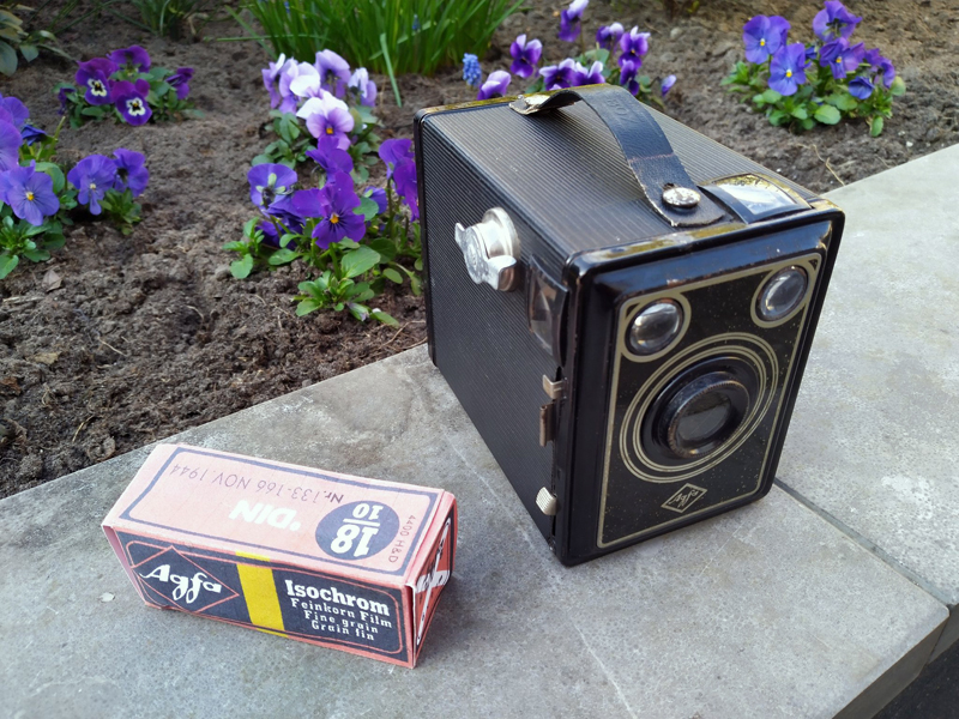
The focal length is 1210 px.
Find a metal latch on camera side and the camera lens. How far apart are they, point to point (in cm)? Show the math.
Metal latch on camera side: at (492, 251), depth ≈ 29.1 cm
Camera lens: at (704, 415), depth ≈ 29.9 cm
Gap in the image plane ≈ 6.6 cm
Depth gap = 29.9 − 29.1 = 0.8 cm
Total distance = √(gap in the image plane² + depth gap²) = √(6.6² + 0.8²) = 6.6 cm
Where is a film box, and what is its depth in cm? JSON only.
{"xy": [288, 548], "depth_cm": 28.2}
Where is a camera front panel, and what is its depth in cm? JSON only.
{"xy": [692, 382], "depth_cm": 29.1}
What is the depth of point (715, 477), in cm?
31.9
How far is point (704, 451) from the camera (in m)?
0.307
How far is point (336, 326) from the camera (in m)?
0.417
